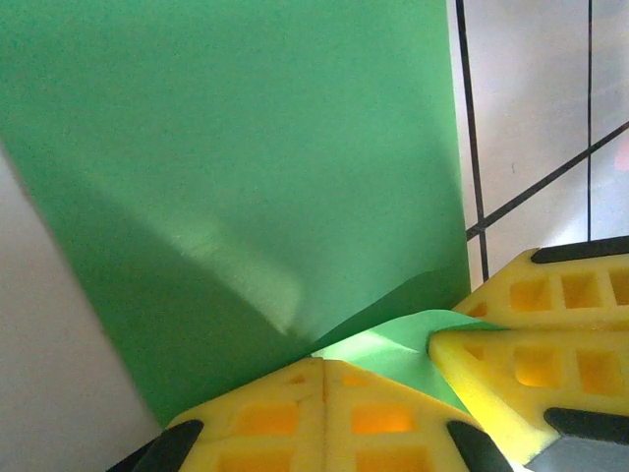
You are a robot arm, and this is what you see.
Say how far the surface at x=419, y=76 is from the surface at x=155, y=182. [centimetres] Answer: The segment joining the surface at x=419, y=76 and the surface at x=155, y=182 has a length of 7.5 cm.
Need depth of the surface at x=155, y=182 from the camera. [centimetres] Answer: In this image, the depth of the surface at x=155, y=182 is roughly 6.7 cm.
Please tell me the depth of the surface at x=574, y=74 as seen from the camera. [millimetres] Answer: The estimated depth of the surface at x=574, y=74 from the camera is 166 mm.
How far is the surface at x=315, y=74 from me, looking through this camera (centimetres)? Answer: The camera sees the surface at x=315, y=74 at a depth of 8.4 cm.
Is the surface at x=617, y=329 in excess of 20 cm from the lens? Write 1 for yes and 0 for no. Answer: 0
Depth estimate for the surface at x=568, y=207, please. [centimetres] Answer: From the viewpoint of this photo, the surface at x=568, y=207 is 18.0 cm away.
